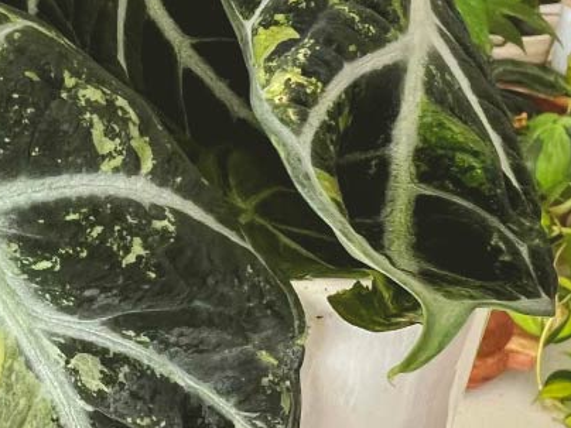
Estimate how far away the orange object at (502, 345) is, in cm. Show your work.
Endpoints: (500, 311), (474, 389)
True size ≈ 5.8 cm
Size in the image = √((500 - 474)² + (389 - 311)²) = 82 px
Focal length ≈ 960 px
Depth = focal length · true size / size in the image = 960 · 5.8 / 82 = 67.9 cm
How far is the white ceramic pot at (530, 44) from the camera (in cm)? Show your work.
Endpoints: (493, 55), (562, 3)
True size ≈ 7.7 cm
Size in the image = √((562 - 493)² + (55 - 3)²) = 86 px
Depth = focal length · true size / size in the image = 960 · 7.7 / 86 = 86.0 cm
